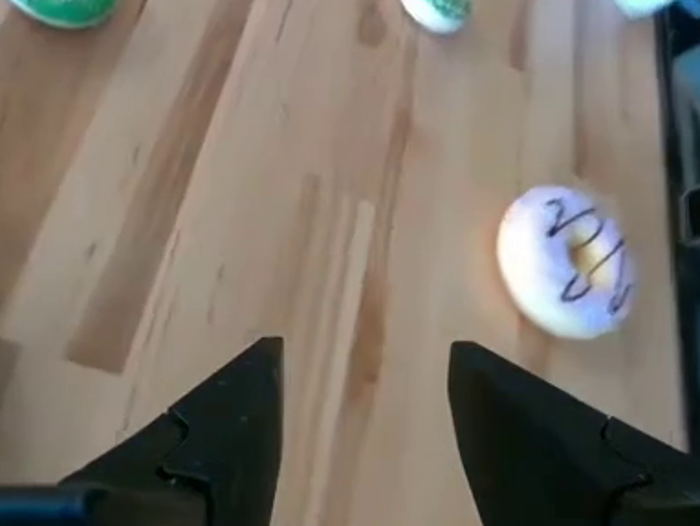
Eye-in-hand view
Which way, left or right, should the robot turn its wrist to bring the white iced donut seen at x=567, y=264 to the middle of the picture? right
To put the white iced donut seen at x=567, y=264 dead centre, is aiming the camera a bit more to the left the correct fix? no
